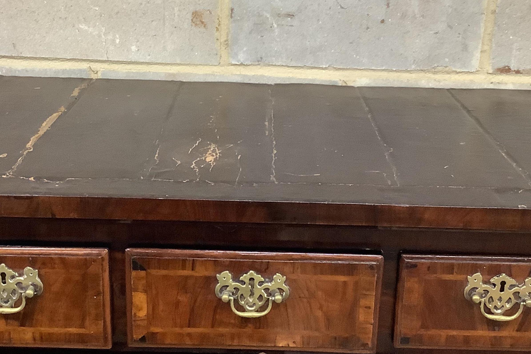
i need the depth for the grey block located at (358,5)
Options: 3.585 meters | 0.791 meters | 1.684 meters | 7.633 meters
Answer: 1.684 meters
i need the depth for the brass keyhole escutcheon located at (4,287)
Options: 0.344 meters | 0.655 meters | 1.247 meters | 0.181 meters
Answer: 1.247 meters
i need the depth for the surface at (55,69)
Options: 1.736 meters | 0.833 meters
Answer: 1.736 meters
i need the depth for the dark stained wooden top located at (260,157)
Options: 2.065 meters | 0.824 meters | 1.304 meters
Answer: 1.304 meters
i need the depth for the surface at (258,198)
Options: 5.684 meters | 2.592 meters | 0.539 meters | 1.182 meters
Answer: 1.182 meters
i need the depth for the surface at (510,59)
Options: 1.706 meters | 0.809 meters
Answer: 1.706 meters
